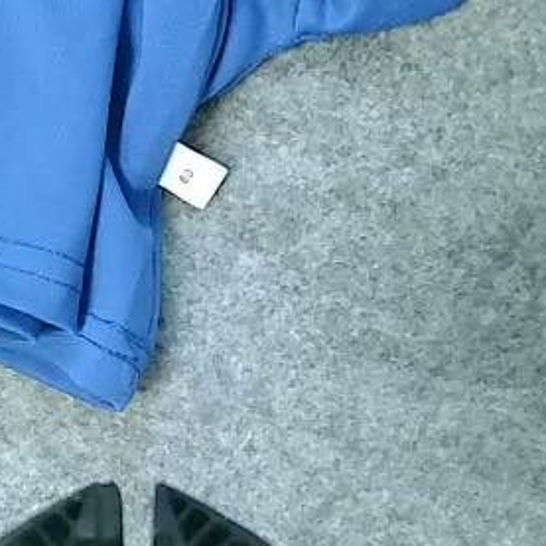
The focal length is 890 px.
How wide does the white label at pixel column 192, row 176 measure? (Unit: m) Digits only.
0.013
